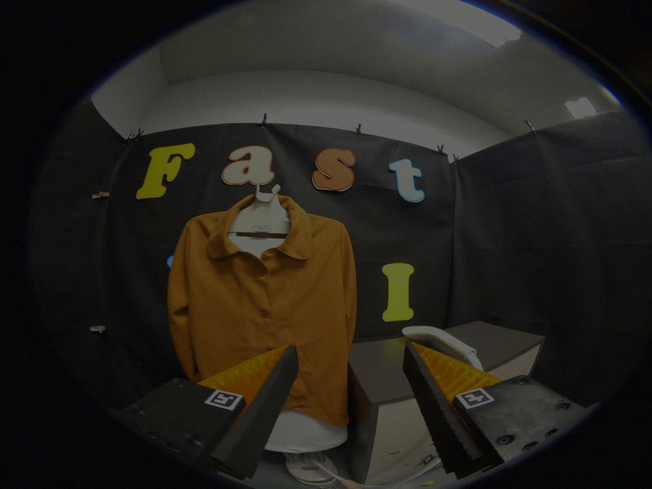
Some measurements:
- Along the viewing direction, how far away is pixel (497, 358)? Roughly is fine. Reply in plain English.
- The camera sees pixel (497, 358) at a depth of 32 centimeters.
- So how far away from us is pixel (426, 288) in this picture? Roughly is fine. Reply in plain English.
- The scene depth at pixel (426, 288) is 99 centimeters.
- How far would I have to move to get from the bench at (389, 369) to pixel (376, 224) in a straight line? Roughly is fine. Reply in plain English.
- The real-world distance between the bench at (389, 369) and pixel (376, 224) is approximately 74 centimeters.
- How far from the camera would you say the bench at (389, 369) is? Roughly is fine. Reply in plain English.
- Seen from the camera, the bench at (389, 369) lies at a depth of 39 centimeters.
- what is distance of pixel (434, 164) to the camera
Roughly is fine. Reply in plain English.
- The depth of pixel (434, 164) is 111 centimeters.
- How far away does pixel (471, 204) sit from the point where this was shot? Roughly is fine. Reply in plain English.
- Pixel (471, 204) sits 102 centimeters from the camera.
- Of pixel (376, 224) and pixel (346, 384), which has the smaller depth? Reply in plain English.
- Between pixel (376, 224) and pixel (346, 384), the lens is nearest to pixel (346, 384).
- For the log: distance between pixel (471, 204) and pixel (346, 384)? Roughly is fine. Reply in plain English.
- A straight line from pixel (471, 204) to pixel (346, 384) would be 117 centimeters long.
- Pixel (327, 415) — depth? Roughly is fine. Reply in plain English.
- Relative to the camera, pixel (327, 415) sits at a depth of 36 centimeters.
